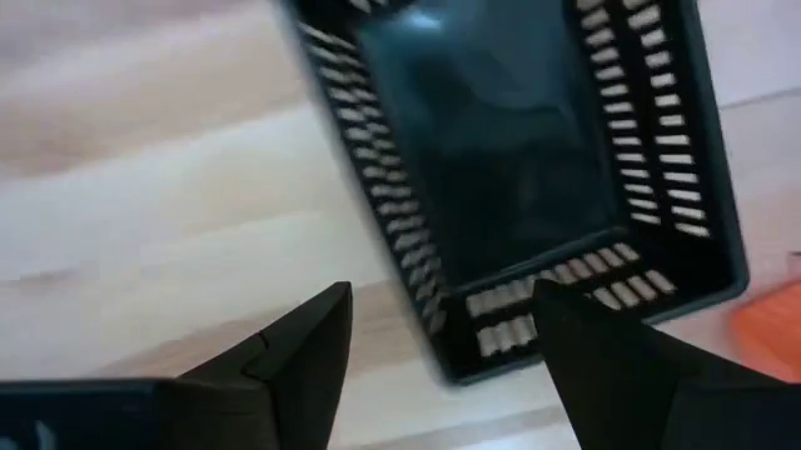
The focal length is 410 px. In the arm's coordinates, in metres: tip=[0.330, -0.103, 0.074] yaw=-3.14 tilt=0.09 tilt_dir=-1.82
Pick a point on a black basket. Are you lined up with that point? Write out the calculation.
Black basket: at (523, 110)
Where the gripper would land: (426, 242)
Gap right in the image ≈ 0.042 m
Gap up in the image ≈ 0.051 m
Image right, in the arm's axes = (cos(yaw), sin(yaw)) = (cos(-3.14), sin(-3.14)) = (-1.000, -0.002)
Image up, in the arm's axes = (-sin(yaw), cos(yaw)) = (0.002, -1.000)
Move = gap right × image right + gap up × image up = 0.042 × (-1.000, -0.002) + 0.051 × (0.002, -1.000) = (-0.042, -0.051) m
Goal = tip + move = (0.330, -0.103) + (-0.042, -0.051) = (0.288, -0.154) m
Length of the move = √((-0.042)² + (-0.051)²) = 0.066 m
Lined up (within 0.02 m)? 0.066 ≥ 0.02, so no
